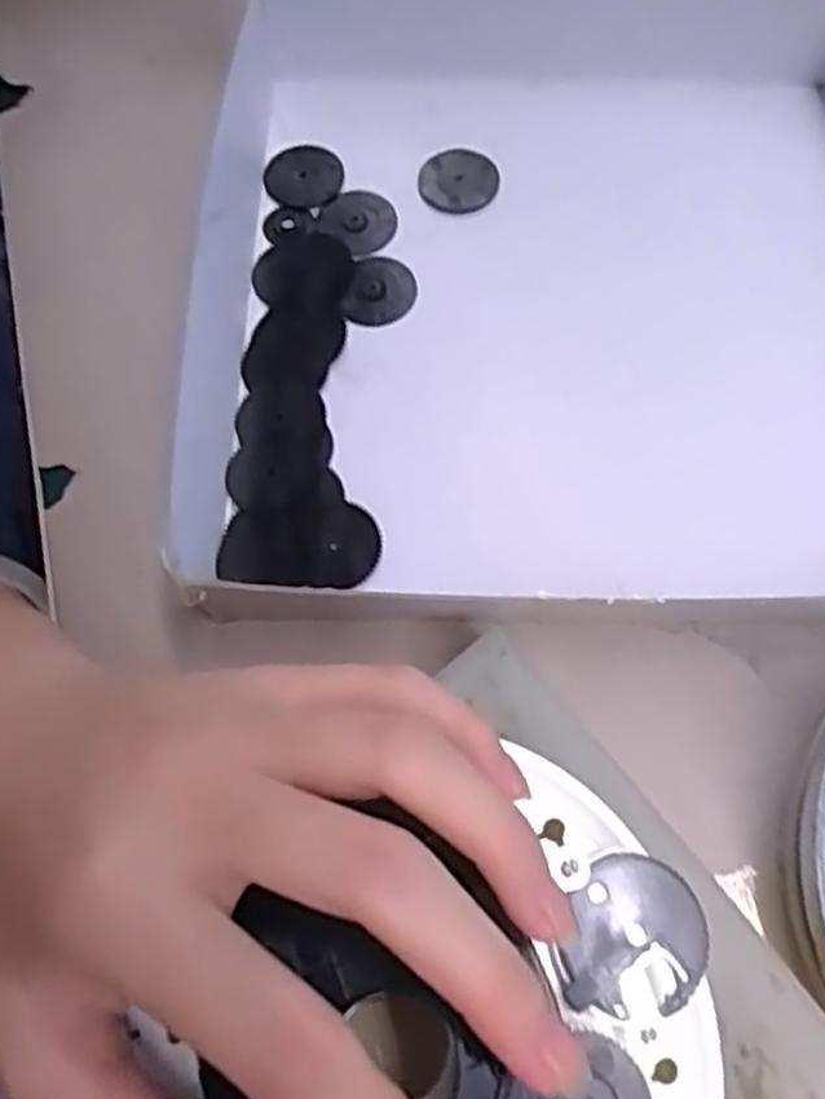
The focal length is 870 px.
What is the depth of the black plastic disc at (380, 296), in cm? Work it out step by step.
Endpoints: (346, 295), (417, 294)
True size ~ 2.3 cm
Size in the image = sqrt((417 - 346)**2 + (295 - 294)**2) = 71 px
Distance = focal length * true size / size in the image = 870 * 2.3 / 71 = 28.2 cm
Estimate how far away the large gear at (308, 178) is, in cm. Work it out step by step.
Endpoints: (262, 178), (344, 178)
True size ~ 2.8 cm
Size in the image = 344 - 262 = 82 px
Distance = focal length * true size / size in the image = 870 * 2.8 / 82 = 29.7 cm
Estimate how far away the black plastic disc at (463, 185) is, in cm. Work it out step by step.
Endpoints: (417, 181), (500, 181)
True size ~ 2.9 cm
Size in the image = 500 - 417 = 83 px
Distance = focal length * true size / size in the image = 870 * 2.9 / 83 = 30.4 cm
